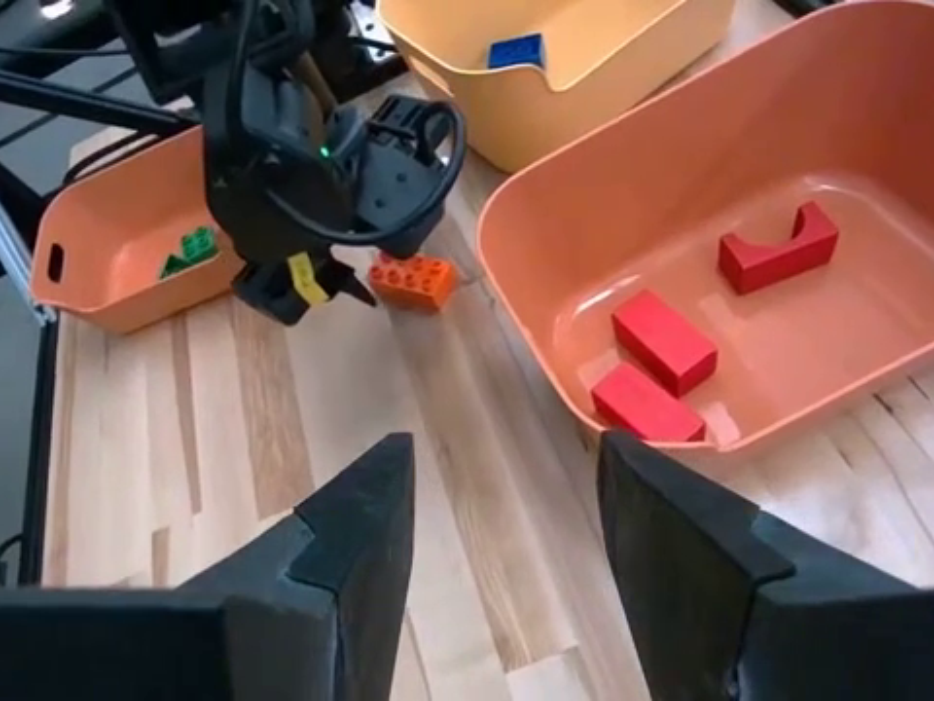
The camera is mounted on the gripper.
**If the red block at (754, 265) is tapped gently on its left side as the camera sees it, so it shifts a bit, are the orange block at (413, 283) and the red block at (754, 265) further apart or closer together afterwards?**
Further apart

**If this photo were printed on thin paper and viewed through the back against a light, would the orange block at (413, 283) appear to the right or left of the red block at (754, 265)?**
Right

